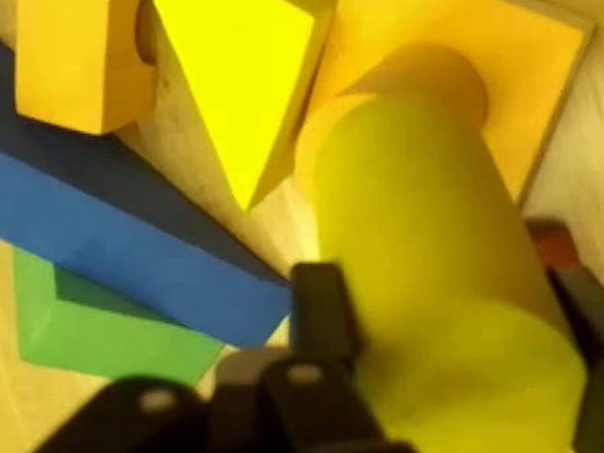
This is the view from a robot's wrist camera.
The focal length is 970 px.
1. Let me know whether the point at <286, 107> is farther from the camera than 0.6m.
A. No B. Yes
A
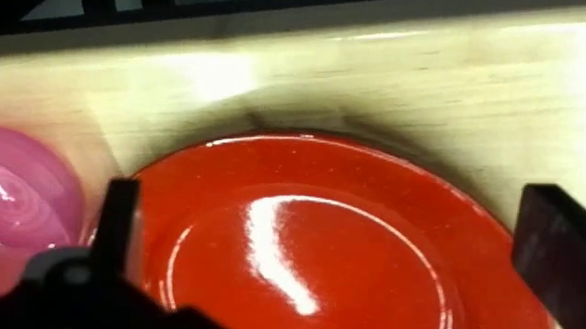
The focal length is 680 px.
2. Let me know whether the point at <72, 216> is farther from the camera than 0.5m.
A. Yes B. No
B
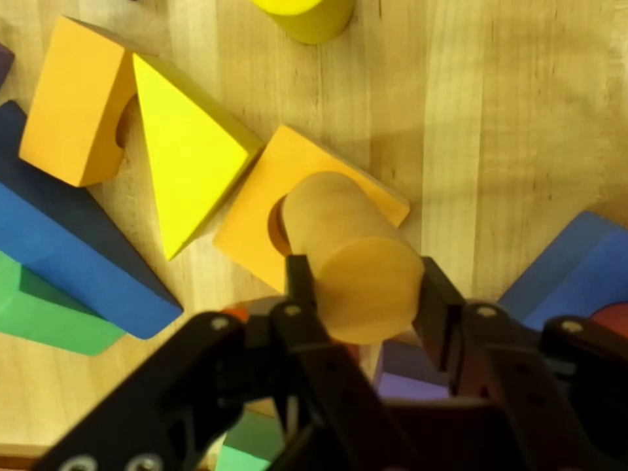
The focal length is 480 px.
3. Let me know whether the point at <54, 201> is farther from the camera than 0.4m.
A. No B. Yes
A
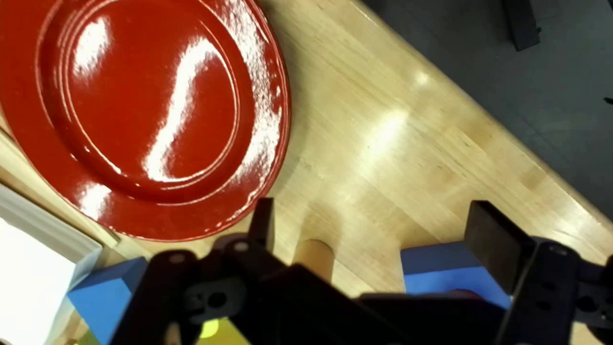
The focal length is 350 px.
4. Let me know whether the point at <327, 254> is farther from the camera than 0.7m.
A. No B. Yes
A
